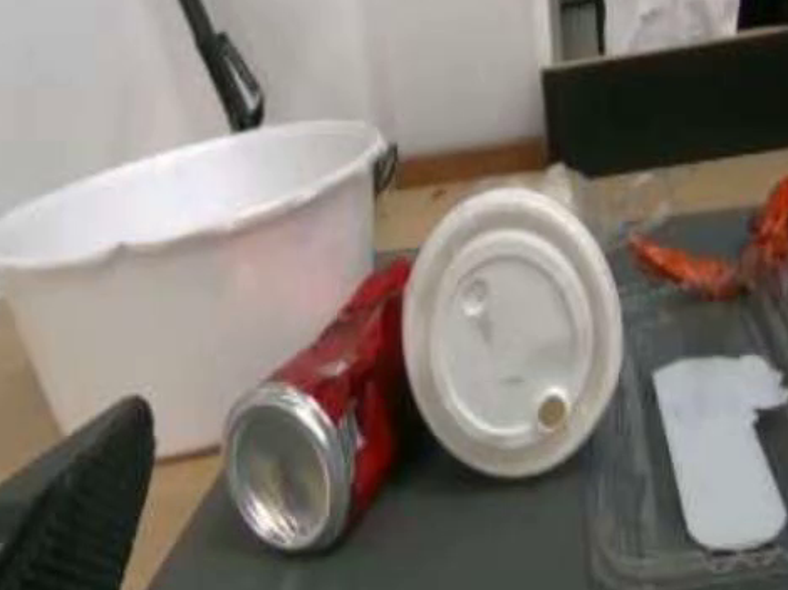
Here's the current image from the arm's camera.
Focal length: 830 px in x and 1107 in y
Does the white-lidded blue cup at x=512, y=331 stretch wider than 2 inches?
Yes.
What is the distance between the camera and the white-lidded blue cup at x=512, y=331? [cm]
33.0 centimeters.
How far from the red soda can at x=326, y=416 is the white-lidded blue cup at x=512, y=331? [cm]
7.8 centimeters.
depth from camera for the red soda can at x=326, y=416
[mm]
312 millimeters.
